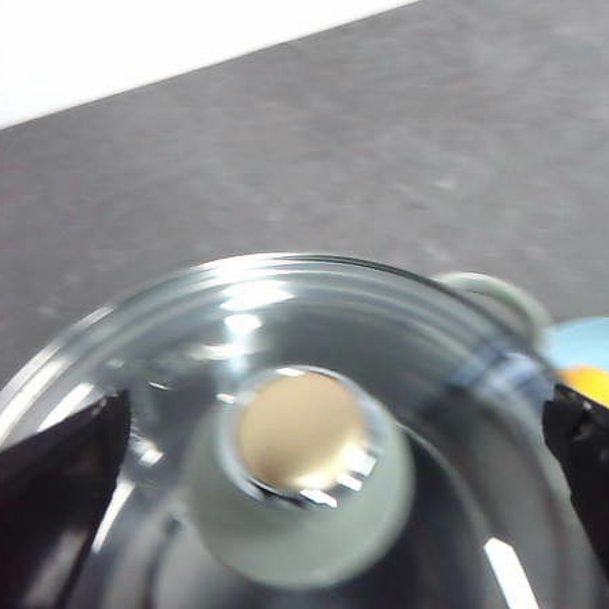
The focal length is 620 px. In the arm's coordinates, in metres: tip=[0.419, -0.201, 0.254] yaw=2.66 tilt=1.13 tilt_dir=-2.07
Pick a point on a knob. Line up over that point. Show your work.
Knob: pixel (301, 431)
Where the gripper would land: (335, 526)
Error right in the image ~ -0.009 m
Error up in the image ~ 0.020 m
Image right, in the arm's axes = (cos(yaw), sin(yaw)) = (cos(2.66), sin(2.66)) = (-0.886, 0.463)
Image up, in the arm's axes = (-sin(yaw), cos(yaw)) = (-0.463, -0.886)
Move = error right * image right + error up * image up = -0.009 * (-0.886, 0.463) + 0.020 * (-0.463, -0.886) = (-0.001, -0.022) m
Target = tip + move = (0.419, -0.201) + (-0.001, -0.022) = (0.418, -0.223) m
Length of the move = sqrt((-0.001)**2 + (-0.022)**2) = 0.022 m
Lined up already (within 0.02 m)? 0.022 >= 0.02, so no
